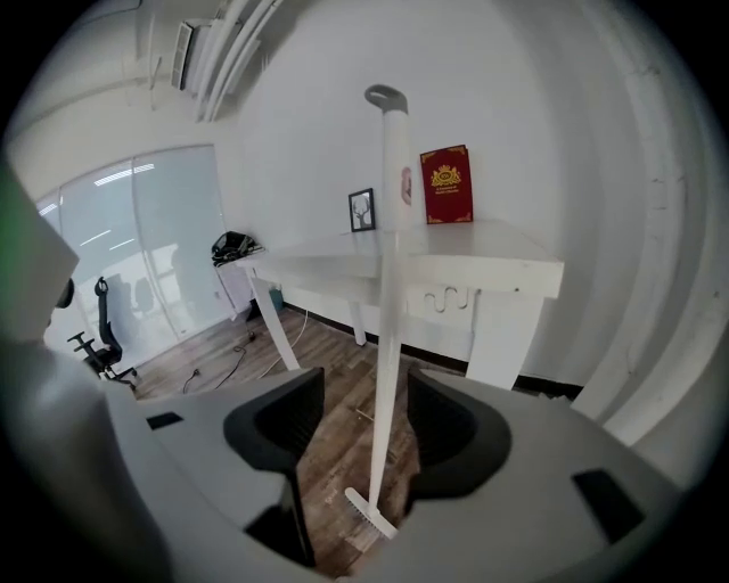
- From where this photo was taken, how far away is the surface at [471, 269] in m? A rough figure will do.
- 0.12 m
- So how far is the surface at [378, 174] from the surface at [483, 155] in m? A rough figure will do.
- 0.44 m
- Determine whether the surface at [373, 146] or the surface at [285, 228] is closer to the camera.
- the surface at [373, 146]
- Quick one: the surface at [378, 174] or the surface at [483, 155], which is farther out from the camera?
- the surface at [378, 174]
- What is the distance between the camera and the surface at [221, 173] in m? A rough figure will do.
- 1.59 m
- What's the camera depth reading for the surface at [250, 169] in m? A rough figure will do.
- 1.45 m
